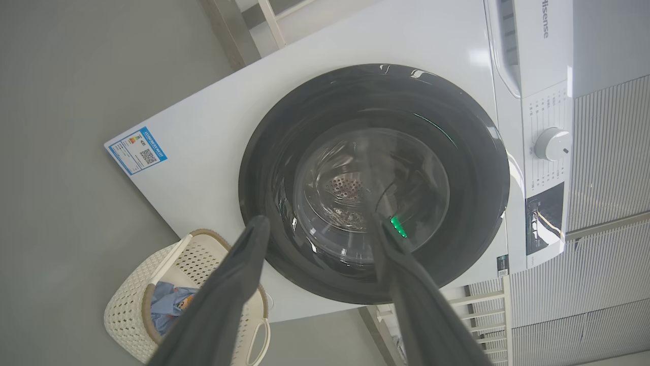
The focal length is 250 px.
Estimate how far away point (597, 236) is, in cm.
133.4
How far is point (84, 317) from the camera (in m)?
0.367
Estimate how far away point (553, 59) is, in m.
0.363
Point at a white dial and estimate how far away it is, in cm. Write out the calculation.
Pixel: (553, 144)
Endpoints: (548, 160), (556, 128)
Span in pixels = √((556 − 548)² + (160 − 128)²) = 33 px
Physical span ≈ 5.5 cm
Depth = focal length × physical span / span in pixels = 250 × 5.5 / 33 = 41.7 cm
